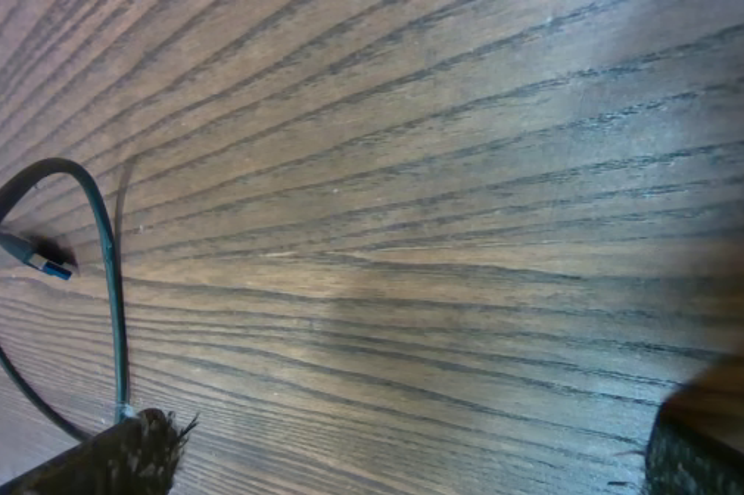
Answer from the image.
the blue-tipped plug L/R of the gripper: Left.
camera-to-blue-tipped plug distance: 8.4 inches.
